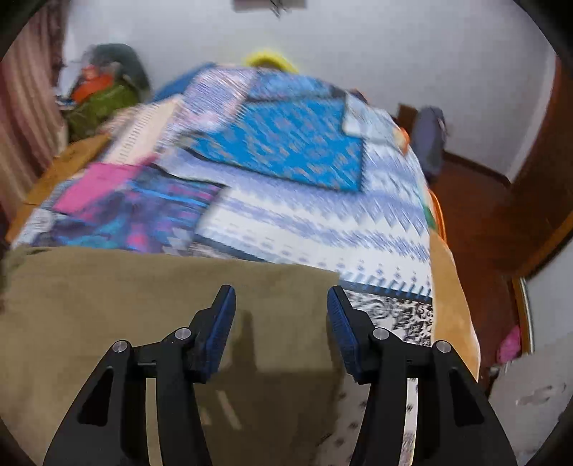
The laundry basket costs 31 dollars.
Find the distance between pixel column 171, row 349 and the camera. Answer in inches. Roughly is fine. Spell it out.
Three inches.

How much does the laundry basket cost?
31 dollars

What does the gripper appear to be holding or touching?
It appears to be touching a piece of olive-brown cloth.

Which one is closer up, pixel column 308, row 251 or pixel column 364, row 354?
Pixel column 364, row 354.

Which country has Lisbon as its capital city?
Portugal

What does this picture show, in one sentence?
It shows black gripper fingers near a piece of olive-brown cloth, with a bed strewn with colourful fabrics behind it.

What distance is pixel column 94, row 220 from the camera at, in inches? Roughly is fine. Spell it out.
Eight inches.

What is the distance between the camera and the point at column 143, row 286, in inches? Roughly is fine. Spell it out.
Six inches.

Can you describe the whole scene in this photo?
A piece of olive-brown cloth is held up in front of a bed, with two black gripper fingers at the bottom of the view. The bed has a white patterned sheet and a heap of colourful fabrics, including blue and pink ones. Behind it are a pale wall and a reddish-brown floor.

